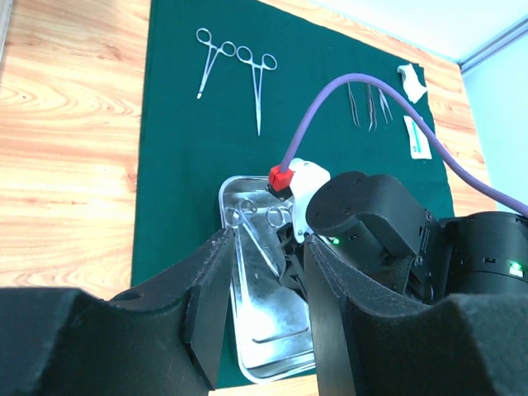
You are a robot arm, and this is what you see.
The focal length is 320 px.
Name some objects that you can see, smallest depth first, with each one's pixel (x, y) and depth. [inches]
- silver metal tray: [272, 329], 16.3 in
- green cloth: [189, 146], 17.1 in
- silver surgical scissors: [228, 48], 20.1 in
- silver surgical scissors: [244, 54], 20.6 in
- metal tweezers: [372, 115], 24.4 in
- metal tweezers: [384, 104], 25.4 in

